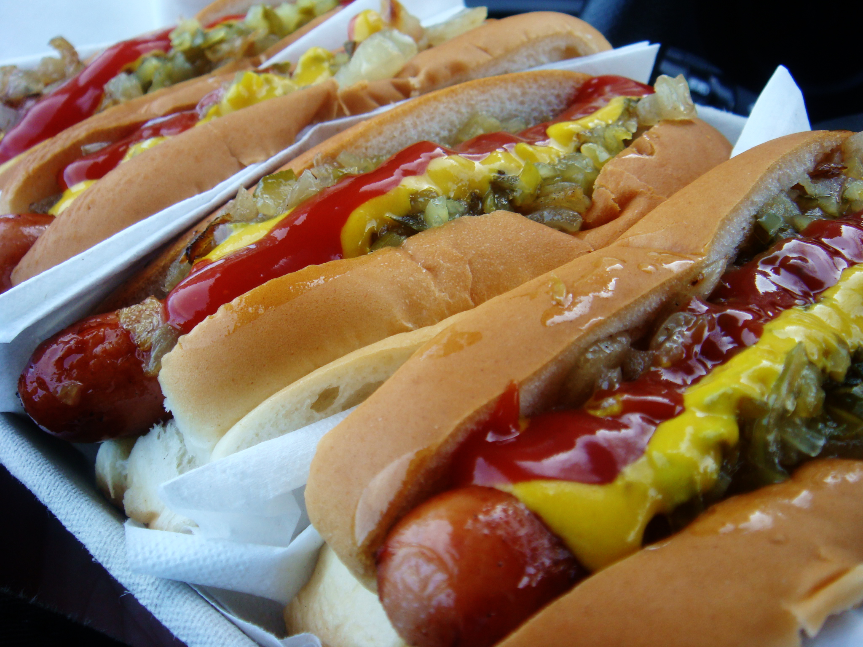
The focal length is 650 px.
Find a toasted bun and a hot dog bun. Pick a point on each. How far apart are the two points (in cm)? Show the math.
Toasted bun: at (534, 348), depth ≈ 9.8 cm
Hot dog bun: at (371, 282), depth ≈ 12.2 cm
Difference in the image plane ≈ 2.9 cm
Depth difference = 12.2 - 9.8 = 2.4 cm
Straight-line distance = √(difference in the image plane² + depth difference²) = √(2.9² + 2.4²) = 3.8 cm
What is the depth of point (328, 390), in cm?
11.6
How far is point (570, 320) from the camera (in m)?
0.101
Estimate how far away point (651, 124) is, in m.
0.164
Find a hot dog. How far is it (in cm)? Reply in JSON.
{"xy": [403, 268], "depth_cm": 12.5}
